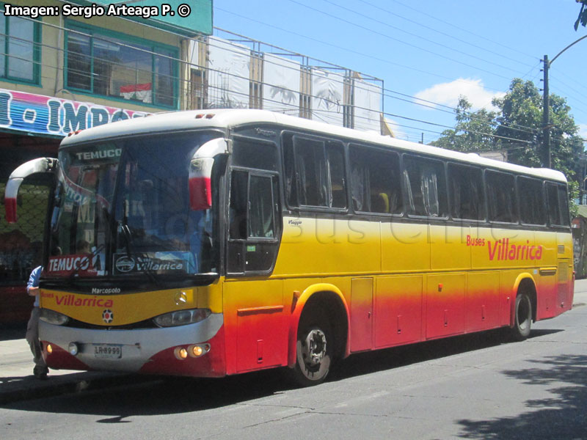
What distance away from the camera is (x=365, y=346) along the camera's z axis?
11.1m

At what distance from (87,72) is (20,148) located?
2470 millimetres

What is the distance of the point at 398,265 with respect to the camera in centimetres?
1191

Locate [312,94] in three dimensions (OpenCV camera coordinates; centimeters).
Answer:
(98, -661, 4153)

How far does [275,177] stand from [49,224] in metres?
2.78

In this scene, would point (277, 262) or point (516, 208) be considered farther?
point (516, 208)

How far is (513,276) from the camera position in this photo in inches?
610

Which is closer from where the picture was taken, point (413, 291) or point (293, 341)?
point (293, 341)

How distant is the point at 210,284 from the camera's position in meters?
8.39

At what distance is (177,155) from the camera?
28.8ft

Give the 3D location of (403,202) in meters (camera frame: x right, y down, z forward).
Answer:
(1.67, -0.26, 12.02)

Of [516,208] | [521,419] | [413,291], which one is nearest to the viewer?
[521,419]

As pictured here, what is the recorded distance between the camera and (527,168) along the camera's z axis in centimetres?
1633

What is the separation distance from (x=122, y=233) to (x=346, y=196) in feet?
11.0

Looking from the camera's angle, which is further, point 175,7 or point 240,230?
point 175,7

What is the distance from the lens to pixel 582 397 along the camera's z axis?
9078 mm

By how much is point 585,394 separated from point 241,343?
13.4 ft

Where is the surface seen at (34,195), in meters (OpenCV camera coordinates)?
(-5.33, -0.51, 16.25)

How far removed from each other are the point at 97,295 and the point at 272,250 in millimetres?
2067

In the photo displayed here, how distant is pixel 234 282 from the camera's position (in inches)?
342

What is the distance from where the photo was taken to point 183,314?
8.38 metres

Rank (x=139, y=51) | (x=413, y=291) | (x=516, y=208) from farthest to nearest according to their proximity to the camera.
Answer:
1. (x=139, y=51)
2. (x=516, y=208)
3. (x=413, y=291)

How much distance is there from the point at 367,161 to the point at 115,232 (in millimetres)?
4147
